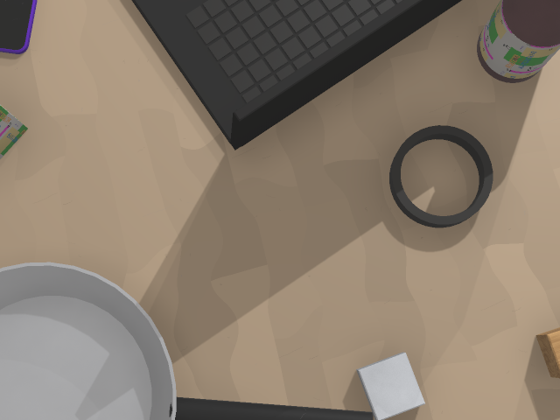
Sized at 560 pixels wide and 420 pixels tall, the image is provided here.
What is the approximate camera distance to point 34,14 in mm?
893

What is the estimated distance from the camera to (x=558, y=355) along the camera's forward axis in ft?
2.64

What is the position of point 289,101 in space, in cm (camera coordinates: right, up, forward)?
(0.7, 8.8, 75.1)

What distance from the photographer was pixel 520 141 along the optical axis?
87.4 cm

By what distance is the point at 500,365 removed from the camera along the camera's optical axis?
84.4cm

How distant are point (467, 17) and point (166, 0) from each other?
287mm

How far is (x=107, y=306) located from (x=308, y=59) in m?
0.29

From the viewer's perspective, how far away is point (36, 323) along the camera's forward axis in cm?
84.9

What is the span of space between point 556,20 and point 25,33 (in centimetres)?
48.2

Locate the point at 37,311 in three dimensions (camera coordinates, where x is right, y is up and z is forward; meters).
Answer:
(-0.221, -0.092, 0.851)

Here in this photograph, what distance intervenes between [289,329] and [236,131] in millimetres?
212

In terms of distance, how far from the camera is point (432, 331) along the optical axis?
84.9cm

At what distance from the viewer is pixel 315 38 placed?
0.88 metres

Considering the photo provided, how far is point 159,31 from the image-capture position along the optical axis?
88.0 centimetres

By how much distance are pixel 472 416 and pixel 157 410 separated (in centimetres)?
28.1

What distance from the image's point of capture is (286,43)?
876 mm

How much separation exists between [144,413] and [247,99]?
11.85 inches

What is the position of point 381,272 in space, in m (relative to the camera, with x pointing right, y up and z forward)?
(0.093, -0.057, 0.857)
